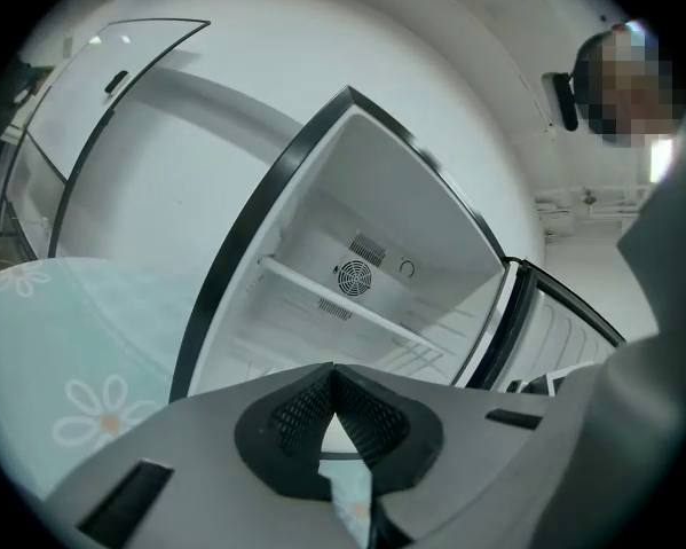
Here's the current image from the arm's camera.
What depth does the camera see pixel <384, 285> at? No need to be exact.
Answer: 42 cm.
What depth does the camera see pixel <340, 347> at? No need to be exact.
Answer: 40 cm.
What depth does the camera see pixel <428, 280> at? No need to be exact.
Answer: 42 cm.
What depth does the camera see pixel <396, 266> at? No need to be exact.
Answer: 42 cm.
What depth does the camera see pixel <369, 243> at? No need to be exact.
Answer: 39 cm.
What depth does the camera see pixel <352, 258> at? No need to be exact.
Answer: 38 cm.
